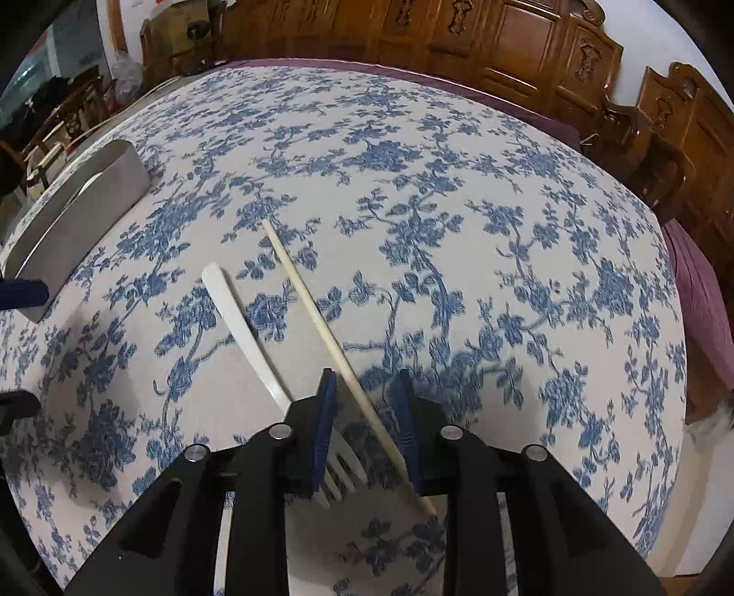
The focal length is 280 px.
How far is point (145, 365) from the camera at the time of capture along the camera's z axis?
0.415 feet

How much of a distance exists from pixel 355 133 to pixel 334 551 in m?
0.33

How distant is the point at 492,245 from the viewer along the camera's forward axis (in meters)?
0.18

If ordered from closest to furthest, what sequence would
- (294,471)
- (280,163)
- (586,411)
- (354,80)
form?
(294,471), (586,411), (280,163), (354,80)

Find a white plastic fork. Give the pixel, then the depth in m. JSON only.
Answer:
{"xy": [243, 329], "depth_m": 0.139}

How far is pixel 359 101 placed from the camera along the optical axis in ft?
0.99

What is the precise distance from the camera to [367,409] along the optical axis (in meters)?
0.12

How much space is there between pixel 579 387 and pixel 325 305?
0.16 m

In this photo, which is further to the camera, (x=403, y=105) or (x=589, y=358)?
(x=403, y=105)

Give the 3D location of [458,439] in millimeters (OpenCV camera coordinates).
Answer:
(27, 38, 73)

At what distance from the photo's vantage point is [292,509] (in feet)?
0.33

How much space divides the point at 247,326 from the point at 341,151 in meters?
0.18

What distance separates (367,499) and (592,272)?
0.739 feet

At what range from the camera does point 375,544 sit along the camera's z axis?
0.09m

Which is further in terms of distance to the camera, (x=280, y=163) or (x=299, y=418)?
(x=280, y=163)

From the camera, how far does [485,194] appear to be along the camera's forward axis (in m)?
0.21

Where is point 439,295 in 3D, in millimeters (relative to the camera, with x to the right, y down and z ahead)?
(42, -8, 155)

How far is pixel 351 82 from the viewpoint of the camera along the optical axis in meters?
0.35
